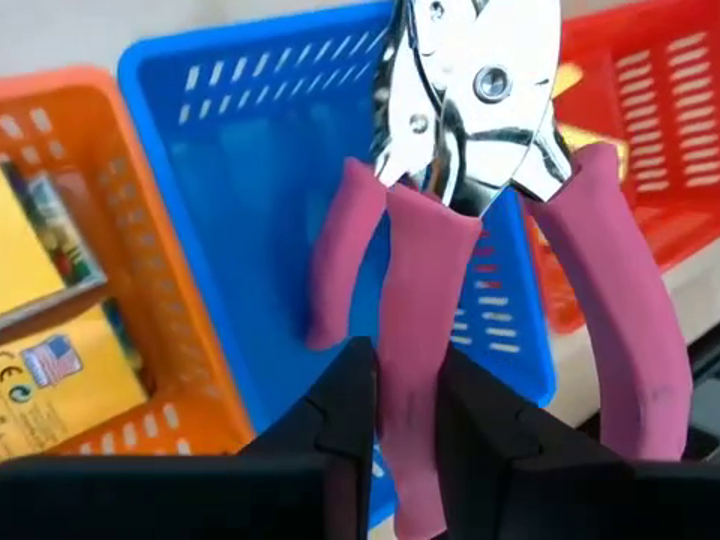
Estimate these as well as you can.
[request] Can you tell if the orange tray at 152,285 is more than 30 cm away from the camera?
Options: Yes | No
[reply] No
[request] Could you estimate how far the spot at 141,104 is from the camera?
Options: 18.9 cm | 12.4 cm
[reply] 12.4 cm
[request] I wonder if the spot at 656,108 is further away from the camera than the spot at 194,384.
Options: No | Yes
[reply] Yes
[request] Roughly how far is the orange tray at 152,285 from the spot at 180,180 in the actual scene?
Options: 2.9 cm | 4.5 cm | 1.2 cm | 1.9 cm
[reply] 4.5 cm
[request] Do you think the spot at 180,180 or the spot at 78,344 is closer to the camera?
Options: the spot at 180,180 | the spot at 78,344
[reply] the spot at 78,344
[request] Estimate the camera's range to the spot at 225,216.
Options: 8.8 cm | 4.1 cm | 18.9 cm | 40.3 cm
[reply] 18.9 cm
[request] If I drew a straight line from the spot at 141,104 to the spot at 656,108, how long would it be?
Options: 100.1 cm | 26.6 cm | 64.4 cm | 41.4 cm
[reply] 26.6 cm
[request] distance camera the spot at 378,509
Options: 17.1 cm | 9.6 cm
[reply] 17.1 cm
